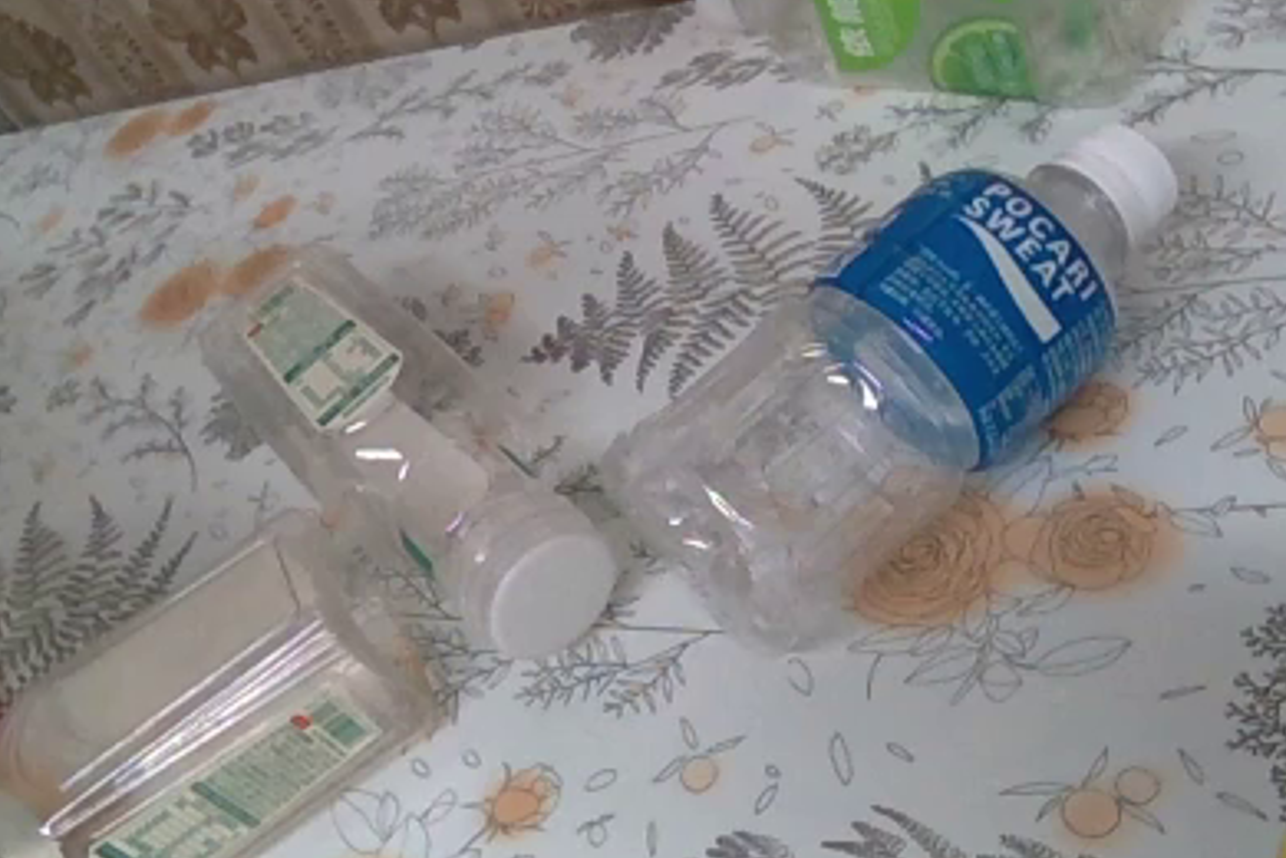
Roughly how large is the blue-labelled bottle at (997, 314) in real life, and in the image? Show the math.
True span ≈ 15.5 cm
Opposite edges: (691, 573), (1168, 171)
Span in pixels = √((1168 - 691)² + (573 - 171)²) = 624 px
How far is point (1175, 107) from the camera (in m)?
0.39
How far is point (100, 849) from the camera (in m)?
0.31
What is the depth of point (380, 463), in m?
0.35
